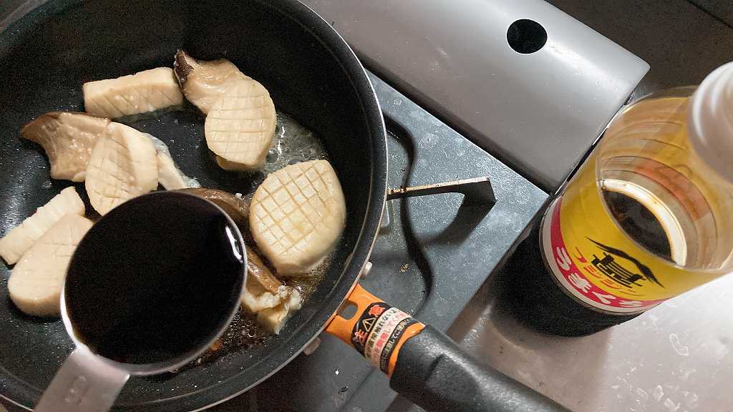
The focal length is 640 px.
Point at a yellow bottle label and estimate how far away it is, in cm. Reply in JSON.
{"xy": [606, 254], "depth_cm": 31.5}
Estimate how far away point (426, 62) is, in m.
0.443
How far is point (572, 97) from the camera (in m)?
0.420
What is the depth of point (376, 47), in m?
0.452
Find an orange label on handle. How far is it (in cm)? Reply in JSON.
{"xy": [375, 329], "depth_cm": 33.2}
